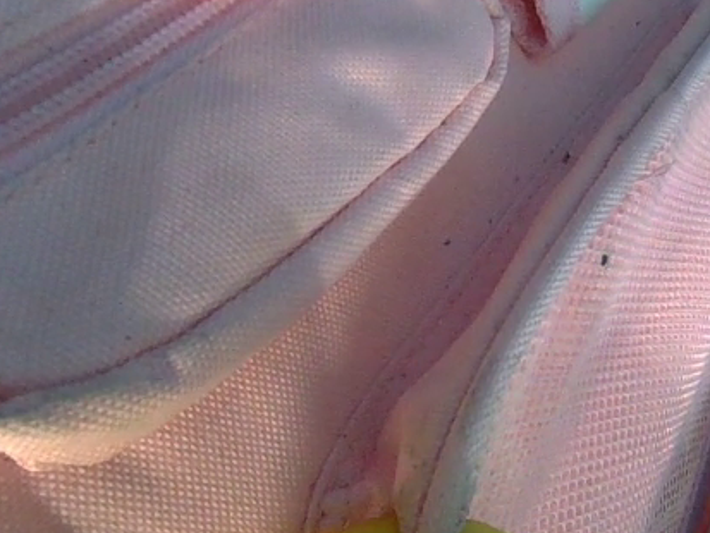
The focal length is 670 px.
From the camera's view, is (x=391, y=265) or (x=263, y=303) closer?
(x=263, y=303)

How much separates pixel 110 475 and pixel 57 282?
2.7 centimetres

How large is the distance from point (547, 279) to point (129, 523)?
0.222ft

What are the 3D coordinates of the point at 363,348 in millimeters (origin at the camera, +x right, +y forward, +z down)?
(2, 114, 14)

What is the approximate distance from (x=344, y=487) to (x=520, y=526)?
0.027 meters

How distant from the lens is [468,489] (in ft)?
0.265

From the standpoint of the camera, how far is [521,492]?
0.093 m

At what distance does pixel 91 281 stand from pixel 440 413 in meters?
0.049

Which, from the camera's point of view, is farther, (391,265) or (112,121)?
(391,265)

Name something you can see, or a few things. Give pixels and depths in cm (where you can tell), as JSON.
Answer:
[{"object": "puffy zip pocket", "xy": [162, 198], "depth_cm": 9.7}, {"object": "pink net pocket", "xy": [624, 372]}]

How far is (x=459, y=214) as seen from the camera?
12.8 centimetres

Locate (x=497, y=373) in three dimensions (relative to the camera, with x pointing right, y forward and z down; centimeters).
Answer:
(1.9, 8.7, 1.4)

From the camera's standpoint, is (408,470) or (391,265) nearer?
(408,470)

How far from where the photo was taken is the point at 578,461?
10.4 centimetres

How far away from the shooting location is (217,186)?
0.100 metres

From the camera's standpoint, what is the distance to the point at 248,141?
0.341 ft

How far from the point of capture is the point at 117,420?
0.088 metres

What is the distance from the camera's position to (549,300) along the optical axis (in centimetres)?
9.5
